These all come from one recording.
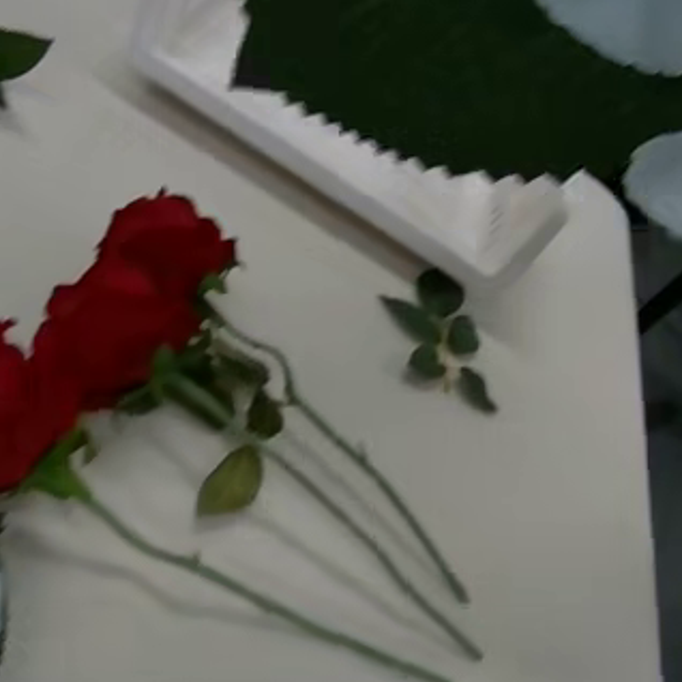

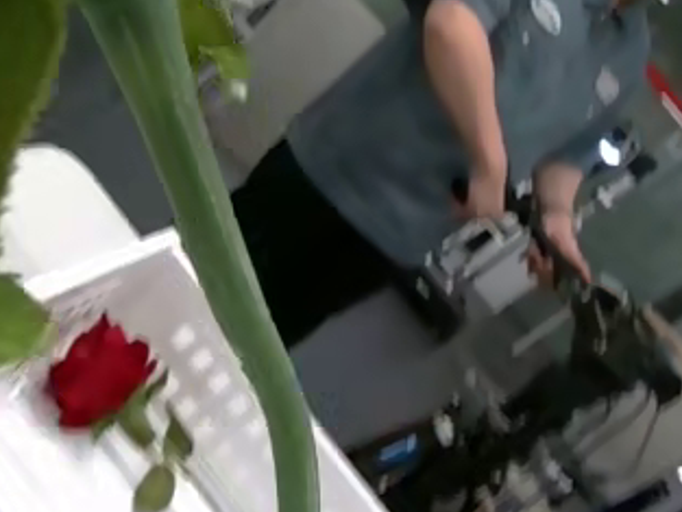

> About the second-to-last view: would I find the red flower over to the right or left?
left
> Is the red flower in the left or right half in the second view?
left
